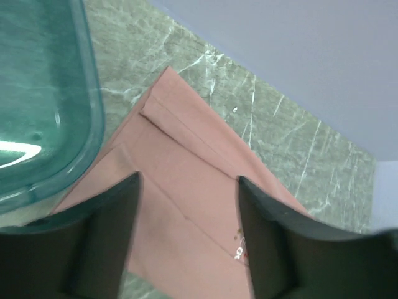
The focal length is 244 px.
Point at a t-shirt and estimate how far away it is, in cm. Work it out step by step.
Position in the image: (186, 143)
Opposite edges: (136, 274), (241, 140)
Apparent span = √((241 − 136)² + (274 − 140)²) = 170 px
Actual span ≈ 27.1 cm
Depth = focal length × actual span ÷ apparent span = 244 × 27.1 ÷ 170 = 38.9 cm
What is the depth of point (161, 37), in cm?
38.0
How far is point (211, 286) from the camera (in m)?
0.399
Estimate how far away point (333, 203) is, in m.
0.624
